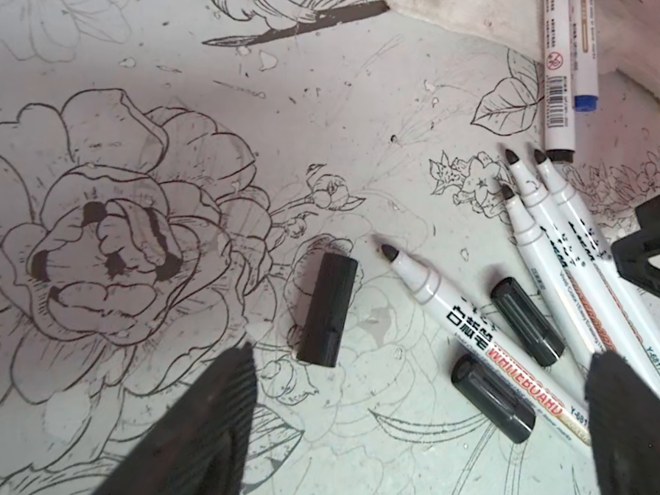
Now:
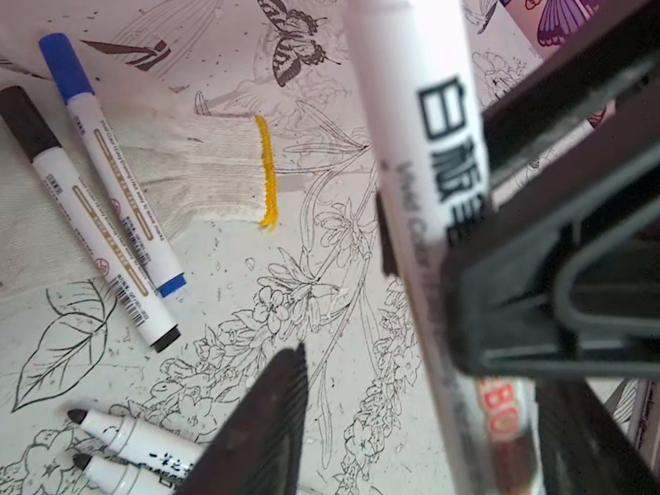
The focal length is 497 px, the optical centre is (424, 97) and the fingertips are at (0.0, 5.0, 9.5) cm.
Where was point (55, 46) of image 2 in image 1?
out of view
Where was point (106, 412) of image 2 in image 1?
[530, 169]
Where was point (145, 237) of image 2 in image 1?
[581, 48]
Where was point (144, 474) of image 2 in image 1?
[544, 238]
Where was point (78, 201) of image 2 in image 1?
out of view
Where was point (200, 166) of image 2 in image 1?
[633, 23]
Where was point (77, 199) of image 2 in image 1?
out of view
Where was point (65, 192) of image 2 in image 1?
out of view
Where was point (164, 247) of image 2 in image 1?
[592, 64]
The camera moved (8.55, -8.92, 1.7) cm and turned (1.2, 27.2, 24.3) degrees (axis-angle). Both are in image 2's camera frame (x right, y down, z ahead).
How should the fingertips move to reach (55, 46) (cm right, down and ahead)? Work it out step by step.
Match in image 1: out of view, so can't triangulate
Depth by eye ≈ 25.6 cm
Right of the camera ≈ -19.0 cm
Down from the camera ≈ -2.4 cm
Offset = (right, down, depth) - fingertips = (-19.0, -2.4, 25.6) - (0.0, 5.0, 9.5) = (-19.0, -7.4, 16.1) cm
Is that point where the fingertips would close? no
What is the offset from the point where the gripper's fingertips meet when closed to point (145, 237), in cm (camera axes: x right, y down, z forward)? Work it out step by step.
Match in image 1: (581, 48)
Lens distortion: small
Corrected for the turn = (581, 48) rotated by (-1.2, -27.2, -24.3) degrees = (315, 50)
Disparity in y = 50 - 237 = -187 px
Pixels from centre = 50 - 97 = -47 px
Depth = (focal length · move down - pixels from centre · move ahead) / disparity = (497 · (-8.92) - (-47) · 1.7) / (-187) = (-4433.24 - (-79.9)) / (-187) = -4353.34 / (-187) = 23.3 cm
Right of the camera ≈ -13.1 cm
Down from the camera ≈ 6.2 cm
Offset = (right, down, depth) - fingertips = (-13.1, 6.2, 23.3) - (0.0, 5.0, 9.5) = (-13.1, 1.2, 13.8) cm
Is that point where the fingertips would close? no
